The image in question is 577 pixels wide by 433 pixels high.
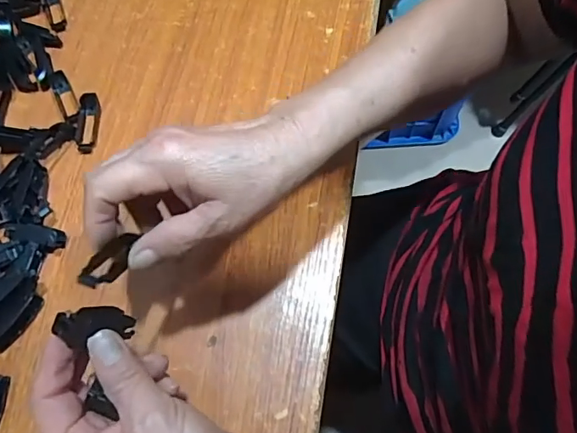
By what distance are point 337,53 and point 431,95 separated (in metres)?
0.142

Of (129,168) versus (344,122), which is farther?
(344,122)

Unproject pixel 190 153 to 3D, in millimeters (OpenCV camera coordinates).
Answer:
(-52, -34, 252)

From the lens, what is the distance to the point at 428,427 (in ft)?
1.280

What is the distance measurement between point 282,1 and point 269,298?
0.295 metres

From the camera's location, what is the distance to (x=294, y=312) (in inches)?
14.17

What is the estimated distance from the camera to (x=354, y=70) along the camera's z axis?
312mm

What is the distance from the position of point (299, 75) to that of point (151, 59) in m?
0.144

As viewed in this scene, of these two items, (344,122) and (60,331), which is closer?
(60,331)

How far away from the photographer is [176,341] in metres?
0.355

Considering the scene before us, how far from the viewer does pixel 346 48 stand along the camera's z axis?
446 millimetres

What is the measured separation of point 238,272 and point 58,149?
0.673 feet

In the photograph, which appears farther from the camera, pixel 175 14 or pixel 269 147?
pixel 175 14

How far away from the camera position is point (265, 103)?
43.1 cm

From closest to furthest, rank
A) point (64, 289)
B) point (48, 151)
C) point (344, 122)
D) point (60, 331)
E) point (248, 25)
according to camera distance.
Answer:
1. point (60, 331)
2. point (344, 122)
3. point (64, 289)
4. point (48, 151)
5. point (248, 25)

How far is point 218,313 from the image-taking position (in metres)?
0.361

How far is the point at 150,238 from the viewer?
272 mm

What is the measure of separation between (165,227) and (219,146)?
2.25 inches

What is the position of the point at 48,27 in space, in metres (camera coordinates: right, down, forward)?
(-0.242, -0.190, 0.469)

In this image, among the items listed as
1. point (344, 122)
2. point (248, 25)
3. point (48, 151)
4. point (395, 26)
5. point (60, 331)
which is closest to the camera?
point (60, 331)

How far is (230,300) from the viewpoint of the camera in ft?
1.196

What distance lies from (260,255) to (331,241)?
0.058 meters

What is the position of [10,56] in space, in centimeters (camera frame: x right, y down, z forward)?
(-26.8, -15.4, 44.6)
